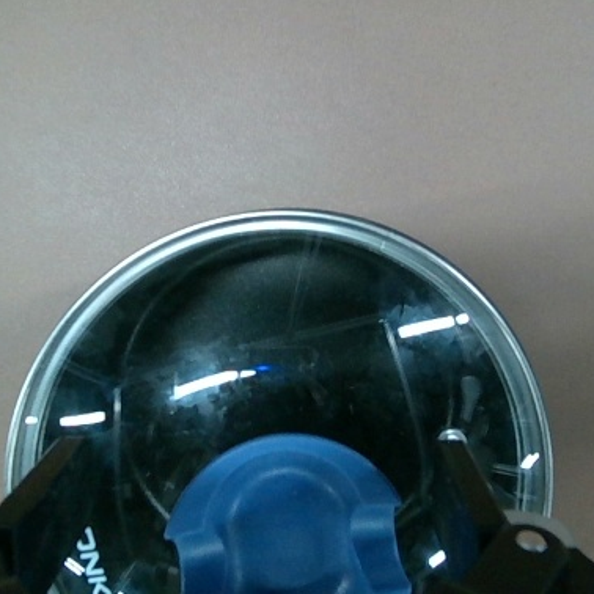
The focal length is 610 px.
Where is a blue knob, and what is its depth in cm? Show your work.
Position in the image: (283, 531)
Opposite edges: (173, 513), (393, 513)
Size in the image = 393 − 173 = 220 px
True size ≈ 5.1 cm
Distance = focal length × true size ÷ size in the image = 610 × 5.1 ÷ 220 = 14.1 cm
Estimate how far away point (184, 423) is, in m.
0.21
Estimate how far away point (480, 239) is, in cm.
28.1
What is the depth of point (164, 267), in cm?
19.3
